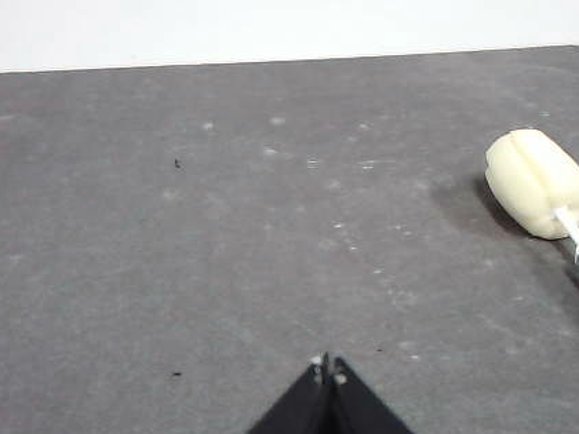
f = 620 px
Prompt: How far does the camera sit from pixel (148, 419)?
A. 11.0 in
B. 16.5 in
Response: A

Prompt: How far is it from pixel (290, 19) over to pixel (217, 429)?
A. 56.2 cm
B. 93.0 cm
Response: A

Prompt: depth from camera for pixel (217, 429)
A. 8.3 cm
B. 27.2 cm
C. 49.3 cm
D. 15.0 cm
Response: B

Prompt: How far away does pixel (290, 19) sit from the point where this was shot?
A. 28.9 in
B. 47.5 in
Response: A

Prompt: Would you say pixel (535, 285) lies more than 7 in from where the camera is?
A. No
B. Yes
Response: B

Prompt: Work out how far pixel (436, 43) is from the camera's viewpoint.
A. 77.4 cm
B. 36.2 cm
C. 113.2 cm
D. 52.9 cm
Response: A

